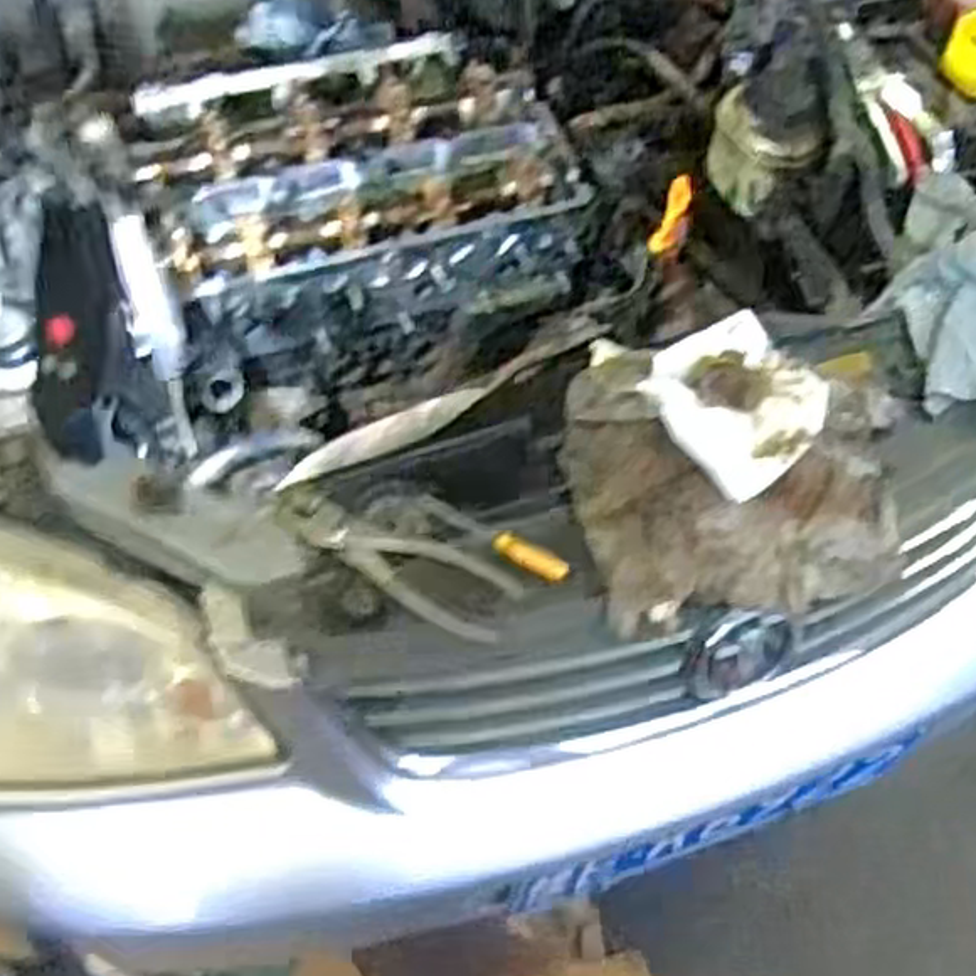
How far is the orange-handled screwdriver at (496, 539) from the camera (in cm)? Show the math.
Opposite edges: (426, 507), (569, 578)
True span across the view ≈ 12.7 cm
Span in the image = √((569 - 426)² + (578 - 507)²) = 160 px
Focal length ≈ 1150 px
Depth = focal length · true span / span in the image = 1150 · 12.7 / 160 = 91.3 cm
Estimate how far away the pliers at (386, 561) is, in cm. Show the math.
Opposite edges: (276, 509), (501, 631)
True span across the view ≈ 19.9 cm
Span in the image = √((501 - 276)² + (631 - 509)²) = 256 px
Depth = focal length · true span / span in the image = 1150 · 19.9 / 256 = 89.4 cm
